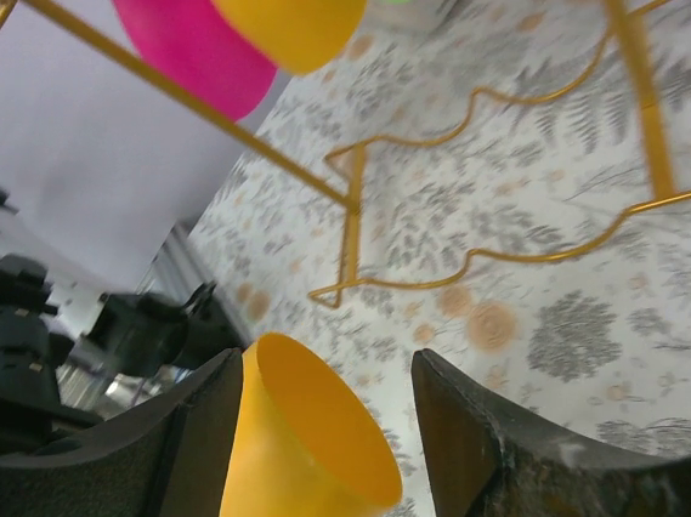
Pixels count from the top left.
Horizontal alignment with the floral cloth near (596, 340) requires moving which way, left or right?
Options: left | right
right
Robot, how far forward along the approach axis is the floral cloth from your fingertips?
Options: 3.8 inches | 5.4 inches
3.8 inches
